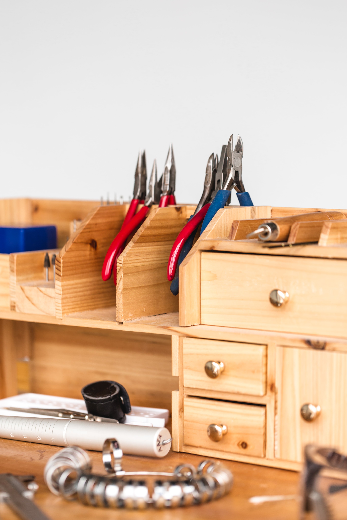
Question: quick q: point (265,275) under 500 mm from the cam? Yes or no?
Answer: no

Question: does point (105,337) sit closer to the lens than the blue handled pliers located at (213,201) does
Yes or no?
Answer: no

Question: need distance the silver ring located at (112,456) to point (265,275)
Use mm. Reply in plain English.
Answer: approx 153 mm

